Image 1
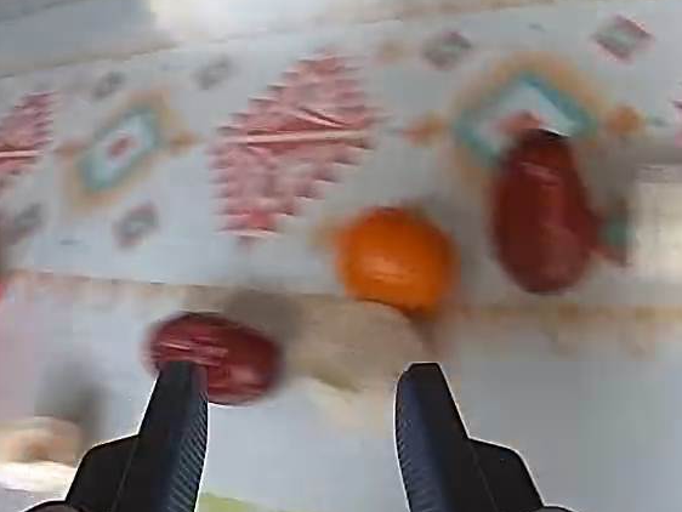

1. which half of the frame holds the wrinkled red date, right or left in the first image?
left
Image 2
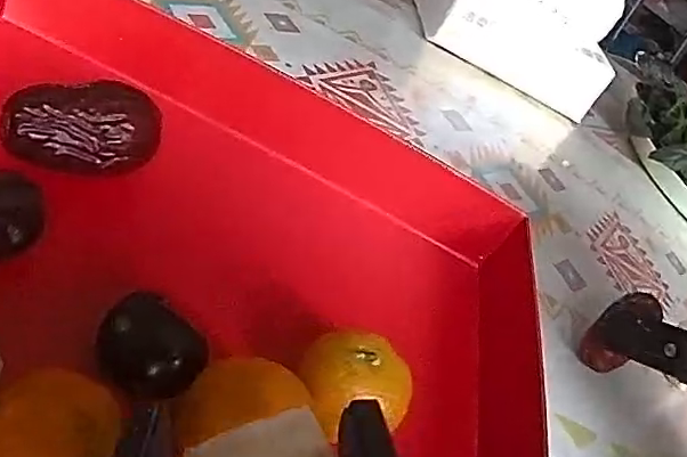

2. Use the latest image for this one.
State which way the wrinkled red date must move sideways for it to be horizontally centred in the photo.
right
